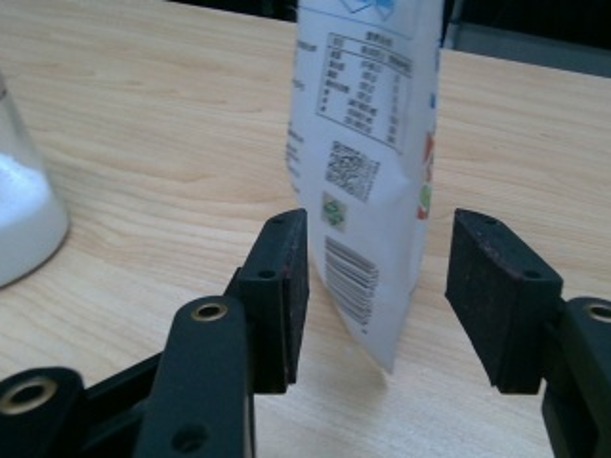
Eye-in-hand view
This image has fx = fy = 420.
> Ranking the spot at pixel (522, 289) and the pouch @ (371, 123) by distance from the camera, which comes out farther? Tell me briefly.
The pouch @ (371, 123).
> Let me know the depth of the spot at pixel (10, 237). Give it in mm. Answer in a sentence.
It's about 193 millimeters away.
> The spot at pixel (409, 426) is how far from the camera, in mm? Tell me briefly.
Estimated at 151 millimeters.
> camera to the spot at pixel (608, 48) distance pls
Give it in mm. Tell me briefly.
Roughly 1314 millimeters.
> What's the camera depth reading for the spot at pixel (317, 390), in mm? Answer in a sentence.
That's 162 millimeters.
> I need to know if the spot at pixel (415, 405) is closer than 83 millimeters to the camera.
no
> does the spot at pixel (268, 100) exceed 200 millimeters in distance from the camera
yes
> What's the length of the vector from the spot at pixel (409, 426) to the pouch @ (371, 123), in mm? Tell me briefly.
Approximately 112 millimeters.
